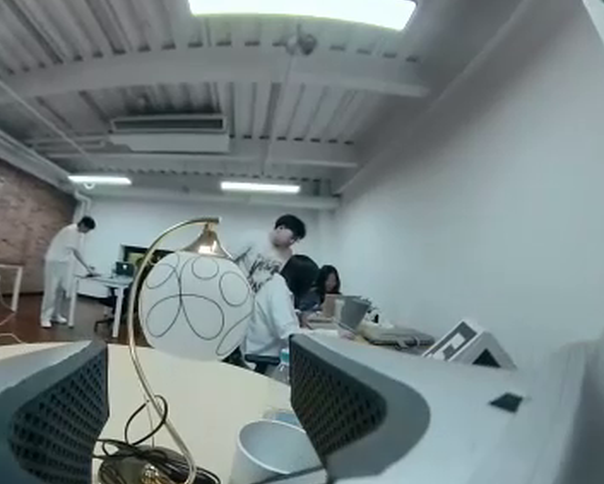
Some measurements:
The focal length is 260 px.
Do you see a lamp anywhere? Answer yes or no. Yes.
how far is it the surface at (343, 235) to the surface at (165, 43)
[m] I'd say 4.15 meters.
